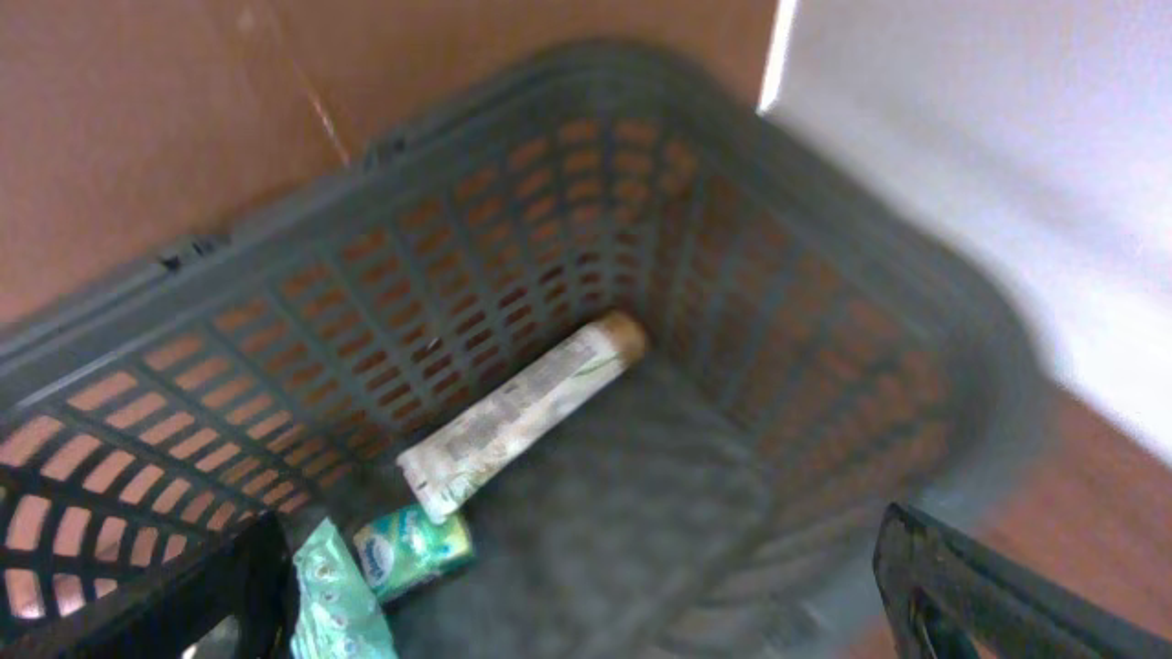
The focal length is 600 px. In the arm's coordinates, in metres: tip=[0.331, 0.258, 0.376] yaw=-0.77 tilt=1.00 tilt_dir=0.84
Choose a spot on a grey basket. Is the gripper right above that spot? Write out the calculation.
Grey basket: at (222, 387)
Spot straight below the gripper: (616, 654)
Offset right in the picture: about -0.219 m
Offset up in the picture: about 0.125 m
Picture right, in the arm's axes = (cos(yaw), sin(yaw)) = (cos(-0.77), sin(-0.77)) = (0.718, -0.696)
Picture up, in the arm's axes = (-sin(yaw), cos(yaw)) = (0.696, 0.718)
Move = offset right * picture right + offset up * picture up = -0.219 * (0.718, -0.696) + 0.125 * (0.696, 0.718) = (-0.070, 0.242) m
New position = tip + move = (0.331, 0.258) + (-0.070, 0.242) = (0.261, 0.500) m
Length of the move = sqrt((-0.070)^2 + 0.242^2) = 0.252 m
Lined up (within 0.02 m)? 0.252 >= 0.02, so no
